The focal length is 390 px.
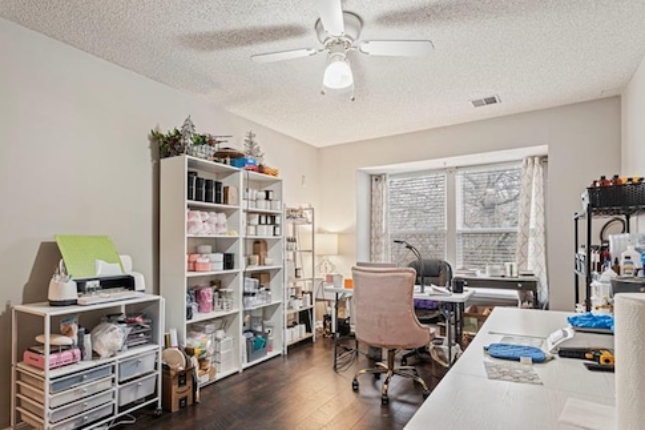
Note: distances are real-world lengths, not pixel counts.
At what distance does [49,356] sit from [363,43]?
2.57 meters

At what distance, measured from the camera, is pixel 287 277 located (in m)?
4.57

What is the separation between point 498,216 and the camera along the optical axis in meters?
4.99

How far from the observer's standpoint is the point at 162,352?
2835 millimetres

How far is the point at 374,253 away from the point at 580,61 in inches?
127

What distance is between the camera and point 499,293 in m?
4.85

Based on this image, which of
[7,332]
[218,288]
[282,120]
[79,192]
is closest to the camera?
[7,332]

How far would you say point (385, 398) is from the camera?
290 cm

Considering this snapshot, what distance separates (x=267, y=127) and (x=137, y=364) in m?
3.00

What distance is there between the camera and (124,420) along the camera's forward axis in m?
2.51

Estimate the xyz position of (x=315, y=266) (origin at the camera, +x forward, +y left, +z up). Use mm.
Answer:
(5347, 103, -728)

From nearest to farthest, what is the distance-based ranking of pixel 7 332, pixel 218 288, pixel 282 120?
pixel 7 332 → pixel 218 288 → pixel 282 120

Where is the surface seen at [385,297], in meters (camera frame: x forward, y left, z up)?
(3.03, -0.48, -0.65)

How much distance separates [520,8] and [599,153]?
2.24 meters

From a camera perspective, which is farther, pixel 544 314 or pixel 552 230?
pixel 552 230

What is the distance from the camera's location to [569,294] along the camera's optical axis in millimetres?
4004

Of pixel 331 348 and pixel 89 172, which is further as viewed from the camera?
pixel 331 348

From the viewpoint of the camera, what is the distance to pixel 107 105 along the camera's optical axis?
295cm

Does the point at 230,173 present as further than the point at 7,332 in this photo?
Yes

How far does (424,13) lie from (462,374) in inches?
82.7

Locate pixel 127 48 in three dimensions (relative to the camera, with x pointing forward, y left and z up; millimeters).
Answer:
(2792, 1413, 1192)

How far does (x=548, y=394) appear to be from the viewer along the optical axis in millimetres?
1135

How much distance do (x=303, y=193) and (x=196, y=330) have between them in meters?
2.47
